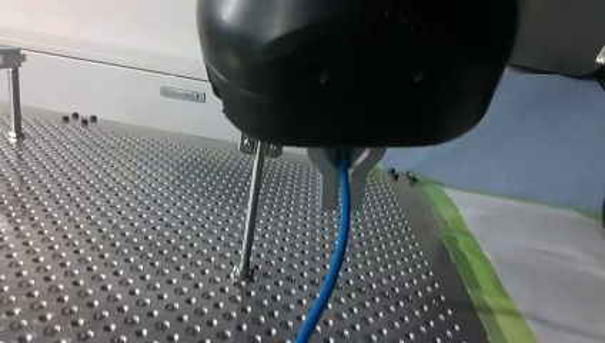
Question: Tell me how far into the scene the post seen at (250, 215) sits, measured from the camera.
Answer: 33.8cm

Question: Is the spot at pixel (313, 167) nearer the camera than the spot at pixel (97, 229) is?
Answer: No

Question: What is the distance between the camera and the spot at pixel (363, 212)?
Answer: 53.4cm

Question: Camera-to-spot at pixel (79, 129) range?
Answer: 64.2cm

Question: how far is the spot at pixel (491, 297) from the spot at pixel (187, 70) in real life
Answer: 97.0cm

